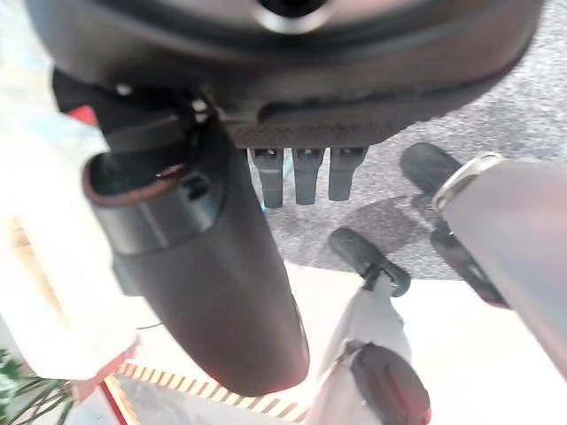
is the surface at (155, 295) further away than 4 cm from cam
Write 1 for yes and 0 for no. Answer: 1
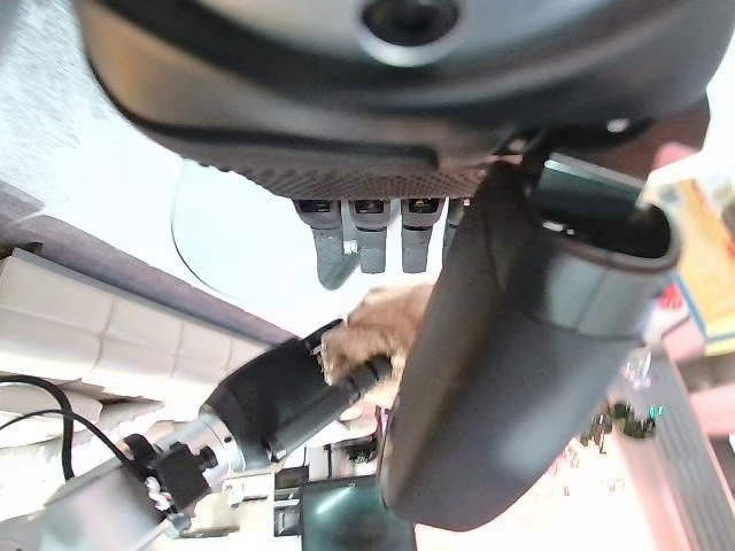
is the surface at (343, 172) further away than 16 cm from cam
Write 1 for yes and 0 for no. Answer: 0
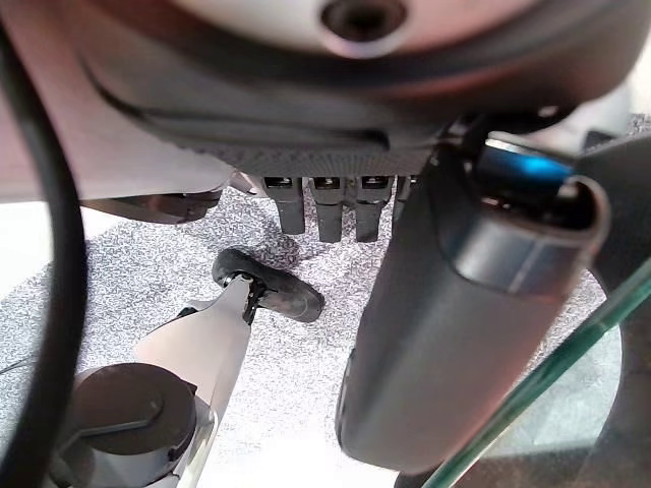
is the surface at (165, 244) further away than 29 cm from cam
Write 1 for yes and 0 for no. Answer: 1
